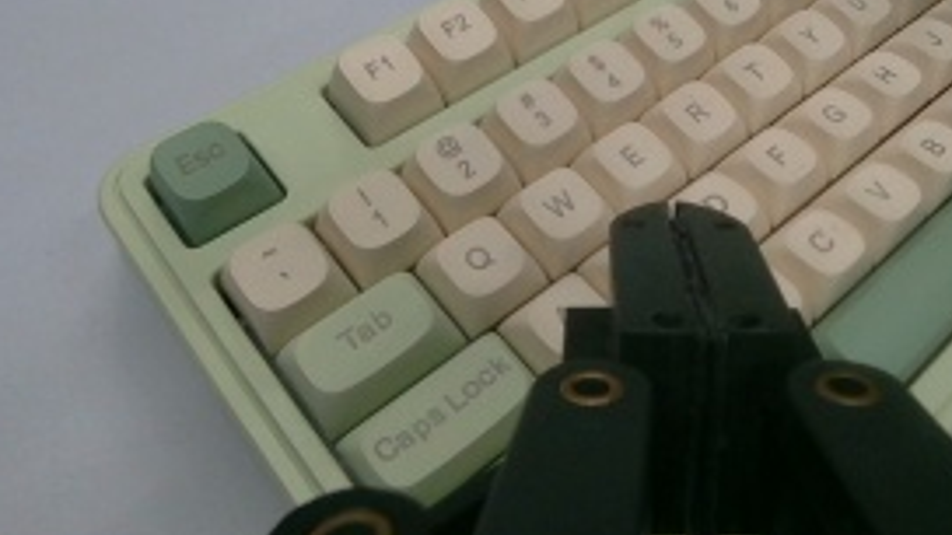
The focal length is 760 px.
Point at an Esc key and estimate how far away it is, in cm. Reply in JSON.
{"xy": [211, 176], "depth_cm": 13.6}
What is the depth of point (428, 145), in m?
0.15
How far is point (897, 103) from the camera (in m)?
0.17
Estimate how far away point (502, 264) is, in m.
0.14
